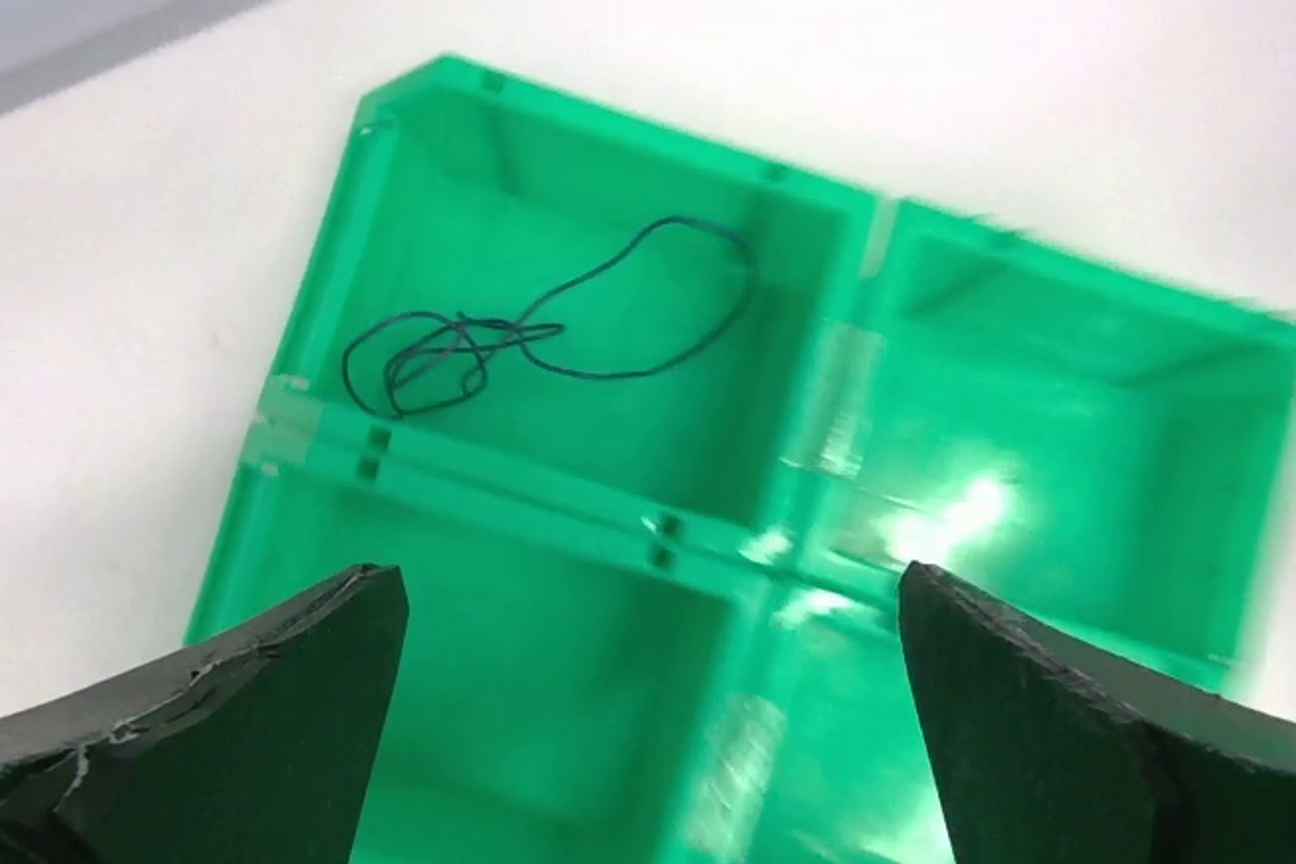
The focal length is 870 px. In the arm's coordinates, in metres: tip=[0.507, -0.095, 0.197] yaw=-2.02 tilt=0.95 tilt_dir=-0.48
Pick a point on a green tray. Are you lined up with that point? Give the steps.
Green tray: at (976, 406)
Where the gripper would land, going straight down: (637, 569)
Error right in the picture: about 0.133 m
Error up in the picture: about 0.062 m
Picture right, in the arm's axes = (cos(yaw), sin(yaw)) = (cos(-2.02), sin(-2.02)) = (-0.434, -0.901)
Picture up, in the arm's axes = (-sin(yaw), cos(yaw)) = (0.901, -0.434)
Move = error right * picture right + error up * picture up = 0.133 * (-0.434, -0.901) + 0.062 * (0.901, -0.434) = (-0.002, -0.147) m
New position = tip + move = (0.507, -0.095) + (-0.002, -0.147) = (0.505, -0.242) m
Length of the move = sqrt((-0.002)^2 + (-0.147)^2) = 0.147 m
Lined up (within 0.02 m)? 0.147 >= 0.02, so no
